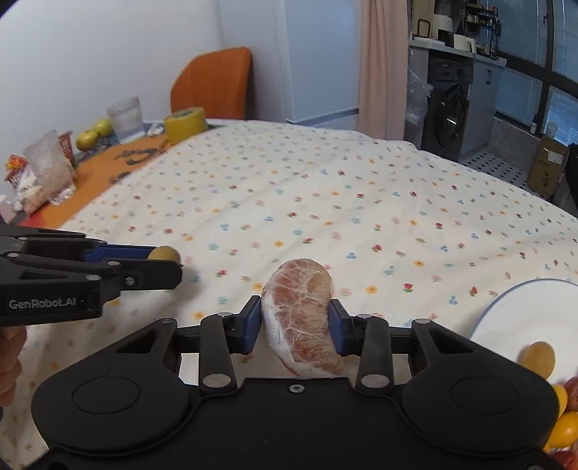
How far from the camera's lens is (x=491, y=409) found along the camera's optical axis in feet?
0.124

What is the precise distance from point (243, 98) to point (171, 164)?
670mm

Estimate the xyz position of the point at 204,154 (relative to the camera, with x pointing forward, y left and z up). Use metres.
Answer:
(0.372, 0.138, 0.126)

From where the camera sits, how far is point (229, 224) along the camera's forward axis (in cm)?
24.2

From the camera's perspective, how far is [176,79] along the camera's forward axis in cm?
100.0

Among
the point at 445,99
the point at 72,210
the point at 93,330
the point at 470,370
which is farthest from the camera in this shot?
the point at 445,99

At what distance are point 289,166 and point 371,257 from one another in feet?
0.568

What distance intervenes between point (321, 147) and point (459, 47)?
165.0 centimetres

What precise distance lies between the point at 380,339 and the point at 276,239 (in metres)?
0.159

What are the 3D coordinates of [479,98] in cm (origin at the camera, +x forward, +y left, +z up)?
(148.1, -138.1, 106.4)

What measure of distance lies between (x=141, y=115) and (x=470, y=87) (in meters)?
1.888

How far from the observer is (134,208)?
0.273m

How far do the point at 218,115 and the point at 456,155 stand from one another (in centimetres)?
163.8

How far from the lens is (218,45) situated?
1.004 m

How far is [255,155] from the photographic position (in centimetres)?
35.3

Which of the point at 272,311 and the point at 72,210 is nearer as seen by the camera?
the point at 272,311

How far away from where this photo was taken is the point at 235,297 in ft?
0.609

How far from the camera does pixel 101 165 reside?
43.5cm

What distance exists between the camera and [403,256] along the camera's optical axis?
202mm

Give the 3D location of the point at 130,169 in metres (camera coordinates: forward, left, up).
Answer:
(0.391, 0.289, 0.122)

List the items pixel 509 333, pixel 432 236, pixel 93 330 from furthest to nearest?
pixel 432 236 → pixel 93 330 → pixel 509 333

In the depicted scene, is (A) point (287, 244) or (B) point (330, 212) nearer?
(A) point (287, 244)

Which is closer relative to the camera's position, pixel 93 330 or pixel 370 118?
pixel 93 330
